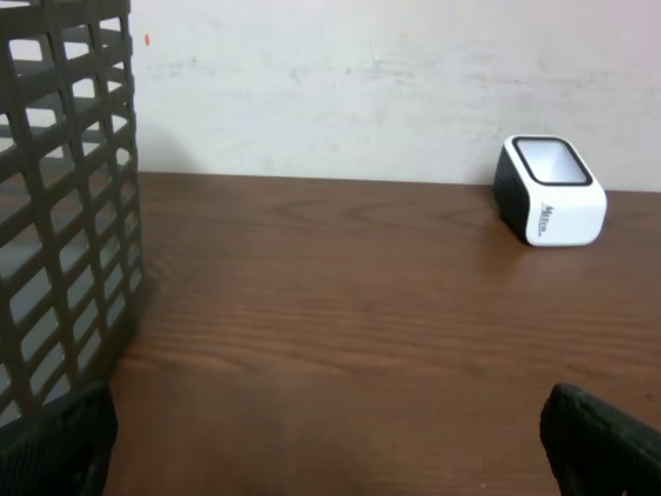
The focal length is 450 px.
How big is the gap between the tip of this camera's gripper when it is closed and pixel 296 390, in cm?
22.2

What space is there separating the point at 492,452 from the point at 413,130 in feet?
1.401

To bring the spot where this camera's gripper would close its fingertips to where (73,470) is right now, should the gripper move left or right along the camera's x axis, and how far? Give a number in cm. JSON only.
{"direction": "left", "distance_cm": 4.6}

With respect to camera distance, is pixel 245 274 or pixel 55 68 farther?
pixel 245 274

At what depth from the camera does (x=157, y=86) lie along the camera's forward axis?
561 mm

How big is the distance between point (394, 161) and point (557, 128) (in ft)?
0.718

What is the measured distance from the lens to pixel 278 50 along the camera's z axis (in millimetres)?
542

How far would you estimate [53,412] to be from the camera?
0.076 meters

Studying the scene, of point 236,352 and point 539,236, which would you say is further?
point 539,236

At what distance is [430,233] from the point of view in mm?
504

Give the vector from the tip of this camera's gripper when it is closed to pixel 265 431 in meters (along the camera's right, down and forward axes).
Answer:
(-0.039, 0.081, 0.183)

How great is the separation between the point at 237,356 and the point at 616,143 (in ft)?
1.896

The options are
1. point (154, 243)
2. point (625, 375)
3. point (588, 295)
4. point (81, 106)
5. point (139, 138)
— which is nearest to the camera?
point (81, 106)

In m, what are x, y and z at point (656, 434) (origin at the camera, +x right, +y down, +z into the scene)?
(0.051, 0.029, 0.070)

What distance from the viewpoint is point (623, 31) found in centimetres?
53.3

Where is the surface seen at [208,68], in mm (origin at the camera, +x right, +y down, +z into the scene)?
(-151, -222, 551)

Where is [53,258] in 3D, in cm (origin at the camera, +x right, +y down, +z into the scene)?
(-13.5, 0.5, 21.6)

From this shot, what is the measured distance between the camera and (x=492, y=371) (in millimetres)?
331

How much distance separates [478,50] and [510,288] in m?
0.304

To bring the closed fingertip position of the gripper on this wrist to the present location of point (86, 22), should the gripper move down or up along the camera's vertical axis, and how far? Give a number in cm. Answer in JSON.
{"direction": "up", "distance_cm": 14.4}

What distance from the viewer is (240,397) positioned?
0.979 feet

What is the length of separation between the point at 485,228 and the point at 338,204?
0.177 m

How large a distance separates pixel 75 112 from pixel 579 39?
1.853ft

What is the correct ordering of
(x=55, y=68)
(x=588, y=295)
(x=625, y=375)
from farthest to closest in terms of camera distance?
(x=588, y=295) > (x=625, y=375) > (x=55, y=68)

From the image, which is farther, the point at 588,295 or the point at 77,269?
the point at 588,295

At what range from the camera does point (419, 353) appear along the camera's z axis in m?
0.343

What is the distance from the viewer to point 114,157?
0.269m
